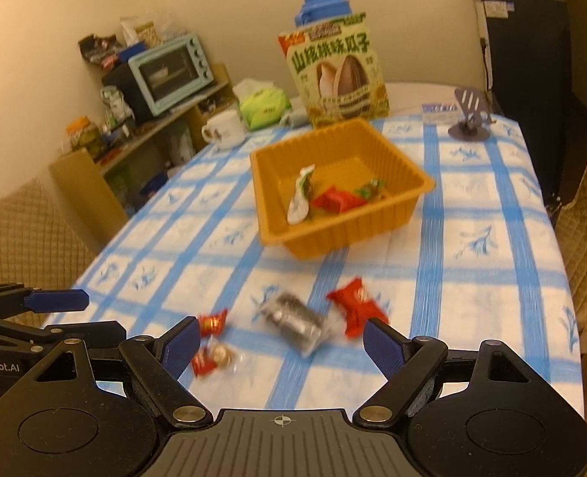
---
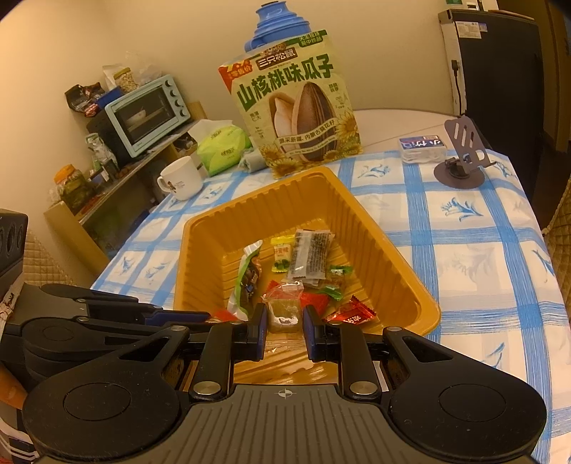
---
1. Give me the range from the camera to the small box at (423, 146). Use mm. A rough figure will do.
386
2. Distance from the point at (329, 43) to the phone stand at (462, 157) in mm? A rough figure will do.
281
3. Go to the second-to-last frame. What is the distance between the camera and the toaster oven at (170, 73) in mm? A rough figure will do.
1288
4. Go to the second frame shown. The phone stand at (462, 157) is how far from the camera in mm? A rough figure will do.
300
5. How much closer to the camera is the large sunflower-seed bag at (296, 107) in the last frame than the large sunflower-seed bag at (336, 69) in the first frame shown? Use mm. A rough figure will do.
184
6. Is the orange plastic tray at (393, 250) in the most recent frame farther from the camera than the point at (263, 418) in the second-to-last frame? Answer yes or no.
Yes
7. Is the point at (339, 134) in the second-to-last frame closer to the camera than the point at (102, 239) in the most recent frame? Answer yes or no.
Yes
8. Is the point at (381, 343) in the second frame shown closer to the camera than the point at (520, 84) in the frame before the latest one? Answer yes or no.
Yes
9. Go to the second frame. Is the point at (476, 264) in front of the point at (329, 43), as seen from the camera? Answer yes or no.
Yes
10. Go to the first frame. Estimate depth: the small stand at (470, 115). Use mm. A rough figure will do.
489
